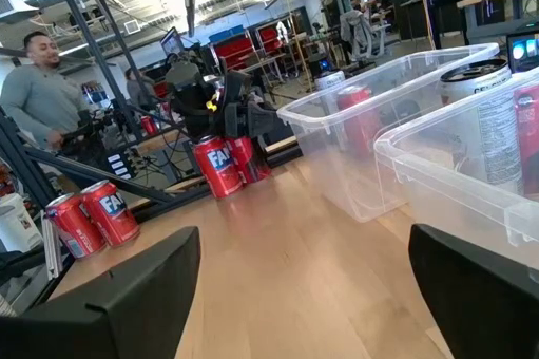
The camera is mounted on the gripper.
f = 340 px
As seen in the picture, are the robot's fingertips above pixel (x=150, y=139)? No.
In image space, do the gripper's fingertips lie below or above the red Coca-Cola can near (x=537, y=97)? In the photo, the gripper's fingertips are below the red Coca-Cola can near (x=537, y=97).
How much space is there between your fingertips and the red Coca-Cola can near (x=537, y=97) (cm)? Distance is 29.8 cm.
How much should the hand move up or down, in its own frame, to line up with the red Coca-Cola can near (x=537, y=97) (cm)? Move 2.6 cm up.
